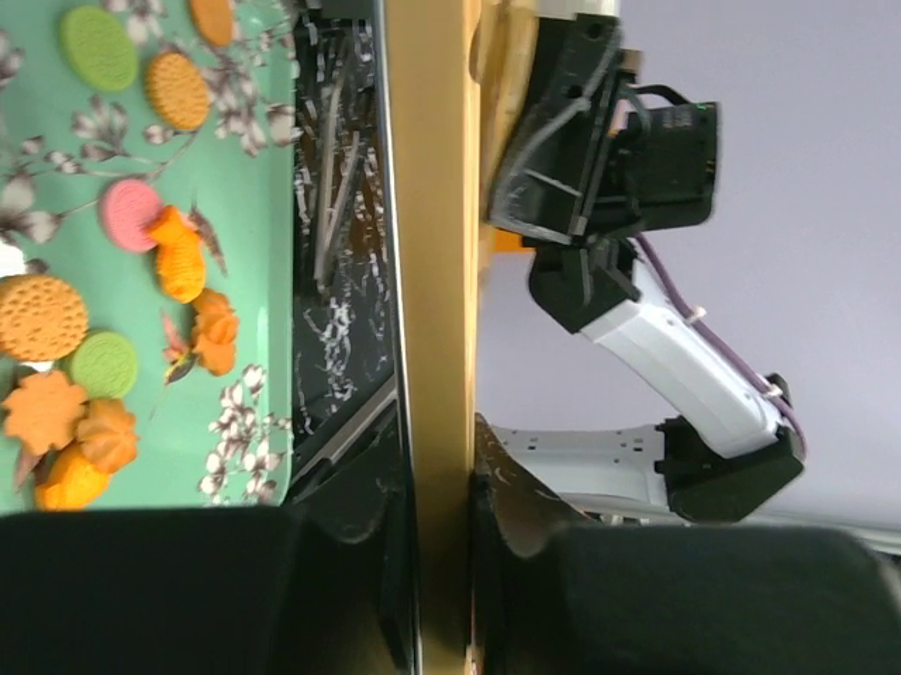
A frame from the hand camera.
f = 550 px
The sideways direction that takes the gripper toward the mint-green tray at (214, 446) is left.
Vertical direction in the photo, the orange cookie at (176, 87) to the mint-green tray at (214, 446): down.
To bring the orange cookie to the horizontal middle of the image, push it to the right.
